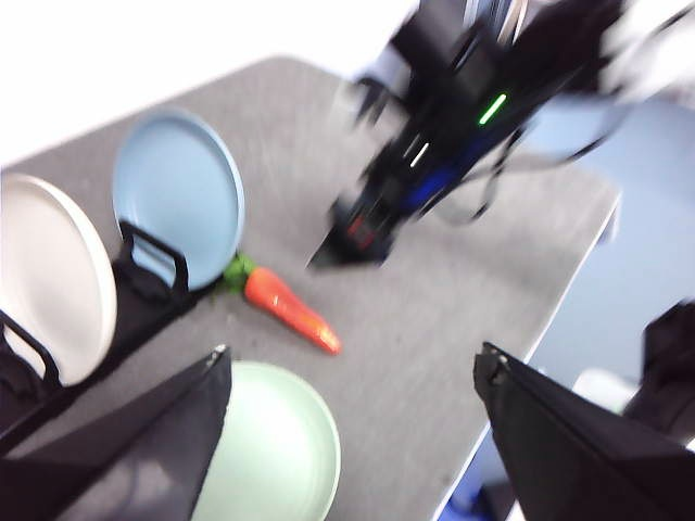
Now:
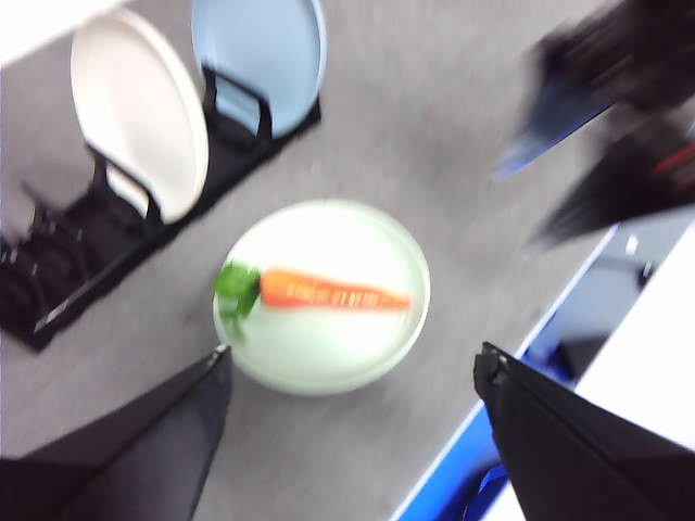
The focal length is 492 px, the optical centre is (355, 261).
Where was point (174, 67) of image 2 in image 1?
[88, 238]
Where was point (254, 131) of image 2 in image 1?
[170, 284]
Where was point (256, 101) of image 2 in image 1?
[172, 257]
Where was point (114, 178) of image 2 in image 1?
[10, 341]
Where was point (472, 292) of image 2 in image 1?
[385, 456]
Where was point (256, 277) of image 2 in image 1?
hidden
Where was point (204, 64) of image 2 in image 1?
[123, 220]
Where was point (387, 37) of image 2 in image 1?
[305, 198]
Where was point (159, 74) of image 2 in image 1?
[72, 239]
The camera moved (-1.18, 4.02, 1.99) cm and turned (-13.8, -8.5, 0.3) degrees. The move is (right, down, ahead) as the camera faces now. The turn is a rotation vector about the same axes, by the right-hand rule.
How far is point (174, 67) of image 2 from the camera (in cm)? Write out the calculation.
Same point in image 1: (88, 238)
Lens distortion: small
Without the rotation = (88, 238) rotated by (13.8, 8.5, -0.3) degrees = (168, 122)
Shift in y = 122 − 67 = 55 px
Pixels from centre = 122 − 261 = -139 px
Depth = (focal length × move down − pixels from centre × move ahead) / shift = (492 × 4.02 − (-139) × 1.99) / 55 = (1977.84 − (-276.61)) / 55 = 2254.45 / 55 = 41.0 cm
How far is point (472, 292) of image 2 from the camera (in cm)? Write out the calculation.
Same point in image 1: (385, 456)
Lens distortion: small
Without the rotation = (385, 456) rotated by (13.8, 8.5, -0.3) degrees = (456, 330)
Shift in y = 330 − 292 = 38 px
Pixels from centre = 330 − 261 = 69 px
Depth = (focal length × move down − pixels from centre × move ahead) / shift = (492 × 4.02 − 69 × 1.99) / 38 = (1977.84 − 137.31) / 38 = 1840.53 / 38 = 48.4 cm
